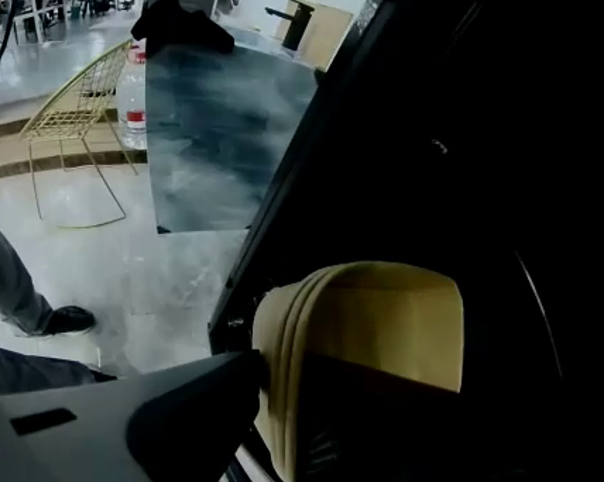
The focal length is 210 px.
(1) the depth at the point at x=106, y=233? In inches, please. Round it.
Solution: 29 in
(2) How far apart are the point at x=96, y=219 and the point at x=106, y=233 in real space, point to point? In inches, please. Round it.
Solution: 4 in
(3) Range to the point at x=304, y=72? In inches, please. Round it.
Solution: 20 in
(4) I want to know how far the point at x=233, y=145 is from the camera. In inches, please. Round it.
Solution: 25 in
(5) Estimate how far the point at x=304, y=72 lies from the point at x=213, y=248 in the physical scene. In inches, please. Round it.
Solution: 31 in
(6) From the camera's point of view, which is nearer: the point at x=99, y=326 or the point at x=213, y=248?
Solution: the point at x=99, y=326
